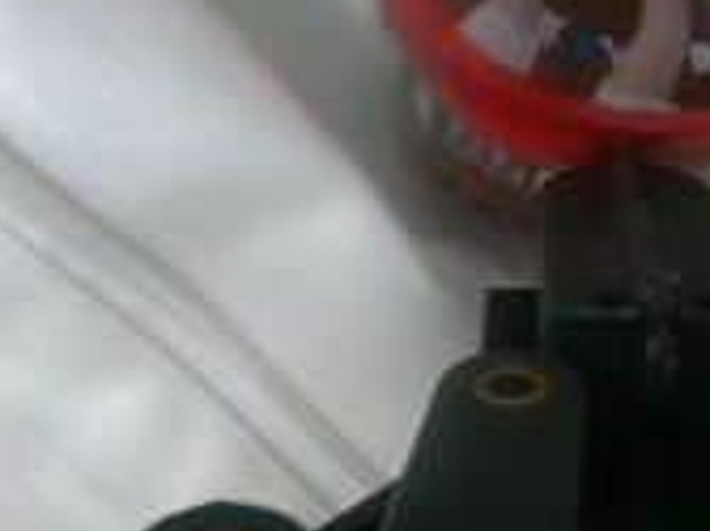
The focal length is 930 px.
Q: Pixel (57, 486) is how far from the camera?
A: 14.0 cm
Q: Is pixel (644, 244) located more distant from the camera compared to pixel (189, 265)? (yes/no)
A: no
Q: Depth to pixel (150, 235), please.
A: 12.5 cm
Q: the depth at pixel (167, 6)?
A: 11.6 cm
